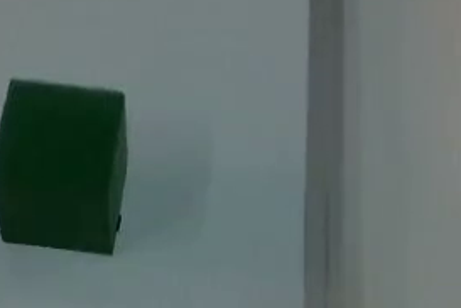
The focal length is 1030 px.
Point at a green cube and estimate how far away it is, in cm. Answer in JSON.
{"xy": [59, 161], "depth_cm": 40.9}
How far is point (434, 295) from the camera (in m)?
0.436
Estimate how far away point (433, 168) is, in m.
0.465
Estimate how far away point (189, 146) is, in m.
0.472
